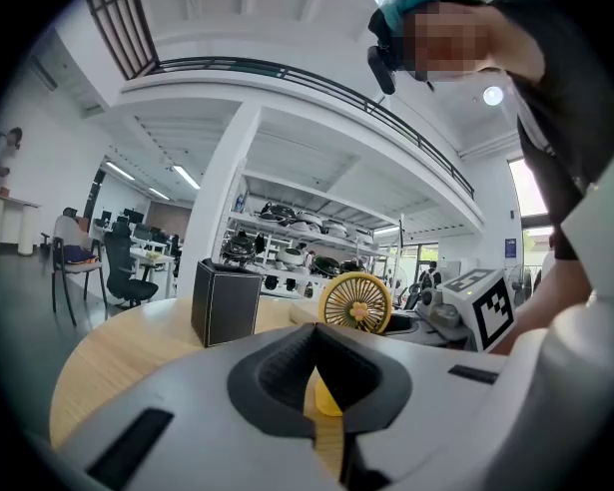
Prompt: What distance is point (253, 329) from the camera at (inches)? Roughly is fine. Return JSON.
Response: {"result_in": 9}

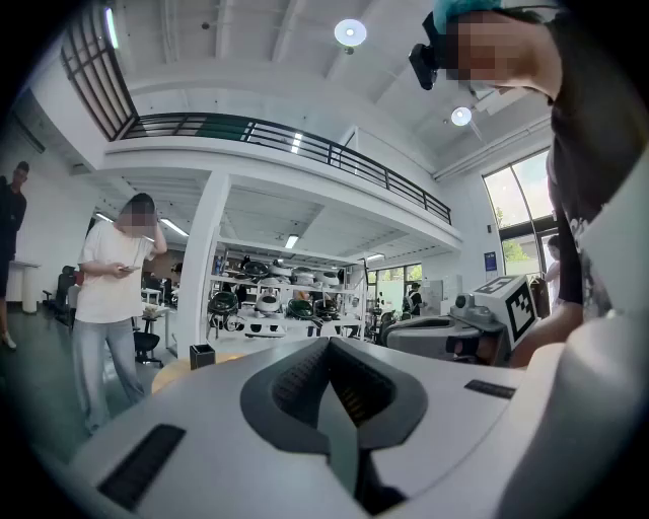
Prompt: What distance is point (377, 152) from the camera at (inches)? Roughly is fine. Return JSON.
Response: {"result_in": 125}

